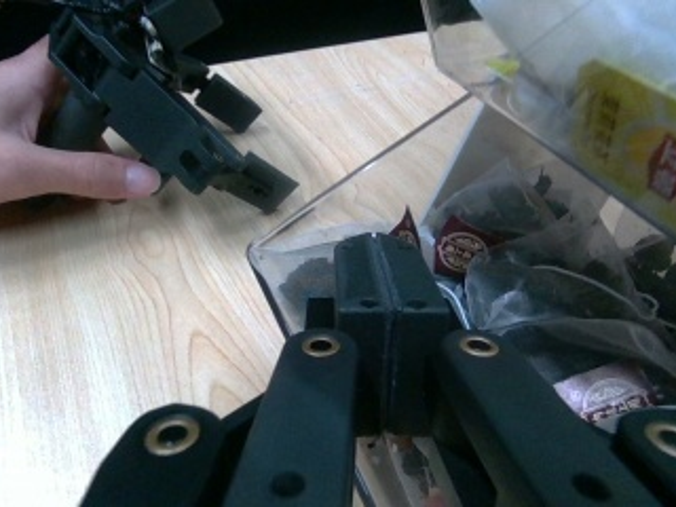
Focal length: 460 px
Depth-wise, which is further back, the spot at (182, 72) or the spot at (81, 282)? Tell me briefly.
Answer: Farther: the spot at (182, 72)
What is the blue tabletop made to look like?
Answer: It's light tan, with a wood-grain look.
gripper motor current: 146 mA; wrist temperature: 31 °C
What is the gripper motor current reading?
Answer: The gripper motor current is 146 mA.
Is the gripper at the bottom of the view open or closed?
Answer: The gripper looks closed, with its two jaws pressed together.
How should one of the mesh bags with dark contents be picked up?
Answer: Gently, without tearing the mesh.
